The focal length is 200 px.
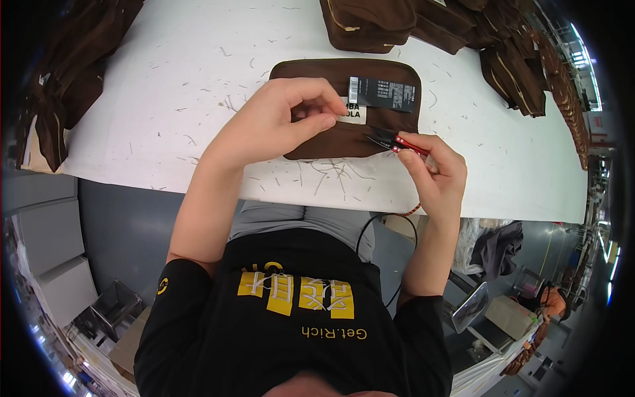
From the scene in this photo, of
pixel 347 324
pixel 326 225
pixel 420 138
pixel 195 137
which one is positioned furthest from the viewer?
pixel 326 225

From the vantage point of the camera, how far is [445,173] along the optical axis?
18.7cm

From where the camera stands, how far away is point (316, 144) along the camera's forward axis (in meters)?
0.236

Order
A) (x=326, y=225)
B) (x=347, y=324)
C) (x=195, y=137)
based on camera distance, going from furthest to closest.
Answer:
1. (x=326, y=225)
2. (x=195, y=137)
3. (x=347, y=324)

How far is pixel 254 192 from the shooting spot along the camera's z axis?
290mm

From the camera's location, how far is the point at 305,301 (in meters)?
0.240

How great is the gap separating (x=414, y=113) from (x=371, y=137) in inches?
2.73

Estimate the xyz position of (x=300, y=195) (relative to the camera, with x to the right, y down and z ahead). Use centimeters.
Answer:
(-2.0, -0.3, 29.8)

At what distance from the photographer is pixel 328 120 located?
0.663 feet

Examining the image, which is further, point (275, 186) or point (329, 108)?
point (275, 186)

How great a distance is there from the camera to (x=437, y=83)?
308 millimetres

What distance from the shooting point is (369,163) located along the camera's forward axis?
282 mm

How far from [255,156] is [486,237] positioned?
0.781 m

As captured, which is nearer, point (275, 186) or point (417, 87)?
point (417, 87)

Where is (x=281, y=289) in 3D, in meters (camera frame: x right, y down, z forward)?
(-0.042, 0.117, 0.237)

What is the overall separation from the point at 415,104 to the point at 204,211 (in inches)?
11.05

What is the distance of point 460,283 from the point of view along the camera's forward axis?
1.094 meters

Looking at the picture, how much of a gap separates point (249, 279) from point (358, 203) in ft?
0.632

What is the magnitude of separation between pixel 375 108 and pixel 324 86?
0.278ft

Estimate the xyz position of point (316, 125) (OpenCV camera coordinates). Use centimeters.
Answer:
(0.2, -7.1, 19.4)

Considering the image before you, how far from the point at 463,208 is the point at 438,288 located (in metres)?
0.164

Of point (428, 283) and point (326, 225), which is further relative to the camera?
point (326, 225)

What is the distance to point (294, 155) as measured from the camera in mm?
255
